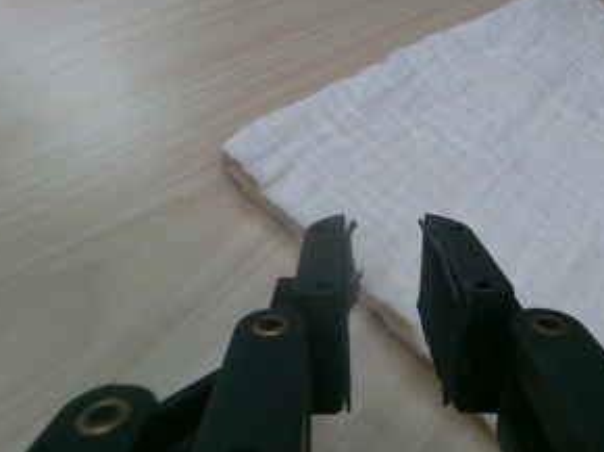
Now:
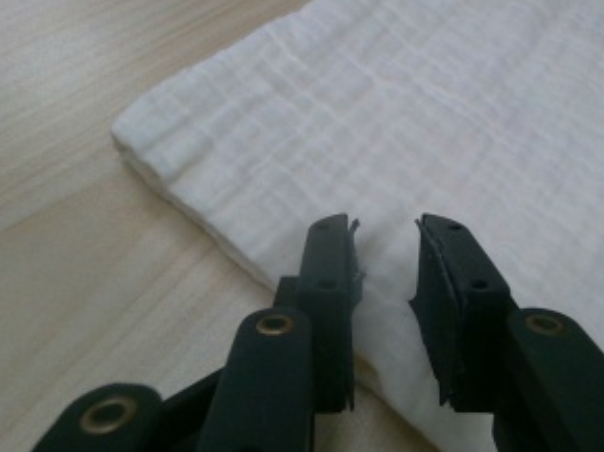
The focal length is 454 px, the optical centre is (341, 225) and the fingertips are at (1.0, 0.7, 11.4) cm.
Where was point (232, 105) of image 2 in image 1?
[307, 138]
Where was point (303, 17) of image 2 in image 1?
[359, 80]
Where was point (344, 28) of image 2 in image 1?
[390, 89]
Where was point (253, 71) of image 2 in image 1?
[322, 116]
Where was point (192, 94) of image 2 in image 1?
[280, 129]
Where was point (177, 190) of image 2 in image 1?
[268, 193]
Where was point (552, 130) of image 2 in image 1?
[545, 174]
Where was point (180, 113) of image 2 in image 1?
[271, 141]
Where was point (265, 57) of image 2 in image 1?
[331, 106]
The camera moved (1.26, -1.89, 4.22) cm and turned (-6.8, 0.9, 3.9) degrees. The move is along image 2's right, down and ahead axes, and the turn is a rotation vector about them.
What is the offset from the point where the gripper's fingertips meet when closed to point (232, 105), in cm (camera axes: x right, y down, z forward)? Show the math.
Same point in image 1: (307, 138)
Lens distortion: small
Without the rotation = (307, 138) rotated by (6.8, -0.9, -3.9) degrees = (291, 83)
Parallax in x = 291 - 232 = 59 px
Pixels from centre = 291 - 341 = -50 px
Depth = (focal length * move right - pixels from centre * move ahead) / parallax = (454 * 1.26 - (-50) * 4.22) / 59 = (572.04 - (-211)) / 59 = 783.04 / 59 = 13.3 cm
Right of the camera = (x - centre x) * depth / focal length = (232 - 341) * 13.3 / 454 = -3.2 cm
Down from the camera = (y - centre y) * depth / focal length = (105 - 225) * 13.3 / 454 = -3.5 cm
Offset = (right, down, depth) - fingertips = (-3.2, -3.5, 13.3) - (1.0, 0.7, 11.4) = (-4.2, -4.2, 1.9) cm
Between the fingers? no
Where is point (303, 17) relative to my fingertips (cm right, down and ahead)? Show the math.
Same point in image 1: (359, 80)
Lens distortion: small
Without the rotation = (359, 80) rotated by (6.8, -0.9, -3.9) degrees = (340, 17)
Parallax in x = 340 - 303 = 37 px
Pixels from centre = 340 - 341 = -1 px
Depth = (focal length * move right - pixels from centre * move ahead) / parallax = (454 * 1.26 - (-1) * 4.22) / 37 = (572.04 - (-4.22)) / 37 = 576.26 / 37 = 15.6 cm
Right of the camera = (x - centre x) * depth / focal length = (303 - 341) * 15.6 / 454 = -1.3 cm
Down from the camera = (y - centre y) * depth / focal length = (17 - 225) * 15.6 / 454 = -7.1 cm
Offset = (right, down, depth) - fingertips = (-1.3, -7.1, 15.6) - (1.0, 0.7, 11.4) = (-2.3, -7.8, 4.2) cm
Between the fingers? no
